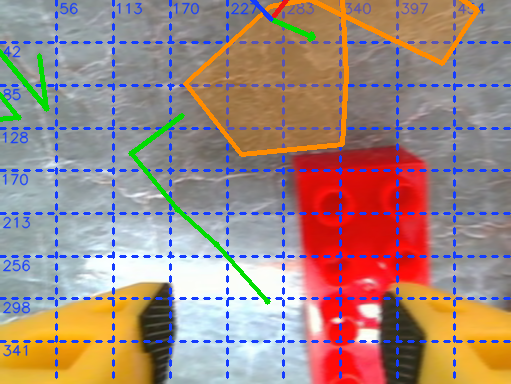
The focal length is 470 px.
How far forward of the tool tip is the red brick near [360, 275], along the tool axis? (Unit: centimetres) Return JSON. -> {"estimate_cm": 2.2}
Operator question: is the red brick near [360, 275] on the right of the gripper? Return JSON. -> {"estimate": true}
